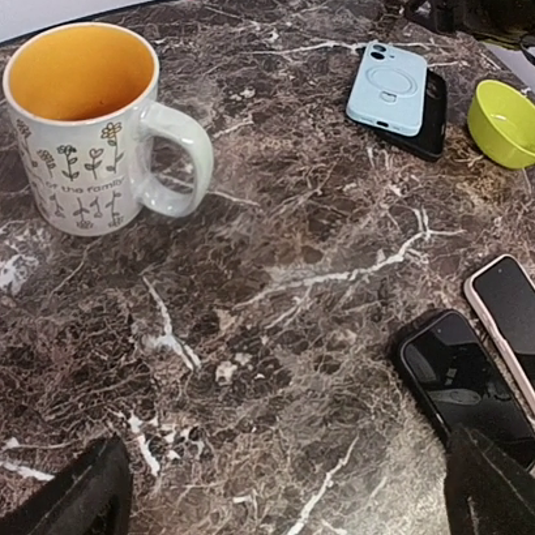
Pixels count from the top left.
Q1. Check the distance from my fingertips to the phone at x=505, y=300. I need it in cm.
A1. approx 32.2 centimeters

Q2. Is the gripper lined up with the light blue case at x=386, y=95 to within 5 centimeters? Answer yes or no.
A2. no

Q3. Distance from the jaw tips to the light blue case along the approach axis? I need it in cm.
A3. Looks like 38.9 centimeters.

Q4. In gripper-forward terms, how far away is the mug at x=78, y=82 from the tips? I need it in cm.
A4. 21.1 centimeters more.

Q5. sideways and vertical correction to aim the gripper at the mug? I need it in cm.
A5. Move 13.2 centimeters to the left and 6.5 centimeters up.

